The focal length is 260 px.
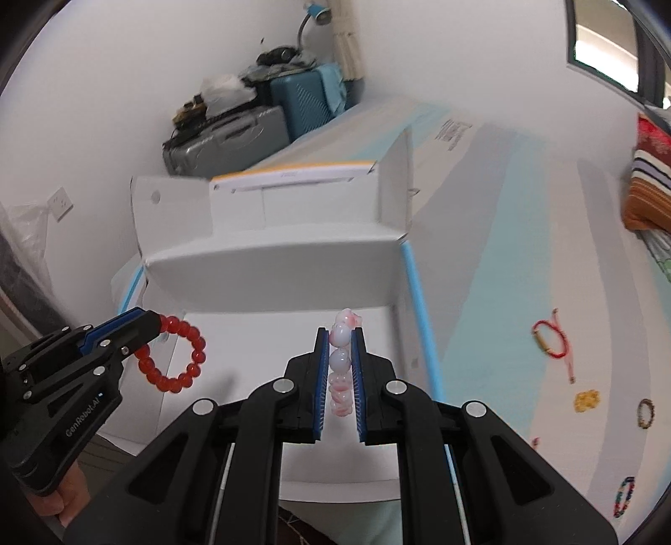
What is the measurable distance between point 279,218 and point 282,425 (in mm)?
460

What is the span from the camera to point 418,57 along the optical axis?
0.825 meters

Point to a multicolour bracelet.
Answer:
(625, 497)

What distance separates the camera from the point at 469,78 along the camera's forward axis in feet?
2.540

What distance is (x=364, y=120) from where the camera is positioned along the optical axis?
0.891 meters

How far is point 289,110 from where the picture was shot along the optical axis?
2.826 ft

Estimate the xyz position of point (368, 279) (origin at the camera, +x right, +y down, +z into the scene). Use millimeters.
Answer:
(30, 8, 305)

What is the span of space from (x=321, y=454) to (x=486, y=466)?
0.246 meters

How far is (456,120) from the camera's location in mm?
856

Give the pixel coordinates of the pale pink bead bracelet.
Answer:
[341, 369]

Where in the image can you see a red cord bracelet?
(552, 340)

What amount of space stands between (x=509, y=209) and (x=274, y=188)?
1.704 ft

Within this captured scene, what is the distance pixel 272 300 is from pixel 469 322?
268 mm

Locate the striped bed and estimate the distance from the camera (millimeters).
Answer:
(524, 260), 387 millimeters

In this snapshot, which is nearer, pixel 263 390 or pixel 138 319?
pixel 263 390

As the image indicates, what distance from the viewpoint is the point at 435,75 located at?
85.1 cm

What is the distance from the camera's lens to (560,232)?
0.437m

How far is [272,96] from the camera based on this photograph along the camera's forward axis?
2.742 feet

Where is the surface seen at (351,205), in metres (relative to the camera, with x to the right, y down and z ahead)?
(0.016, -0.127, 0.475)

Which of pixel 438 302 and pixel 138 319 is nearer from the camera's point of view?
pixel 138 319

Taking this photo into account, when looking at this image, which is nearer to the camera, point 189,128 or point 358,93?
point 189,128
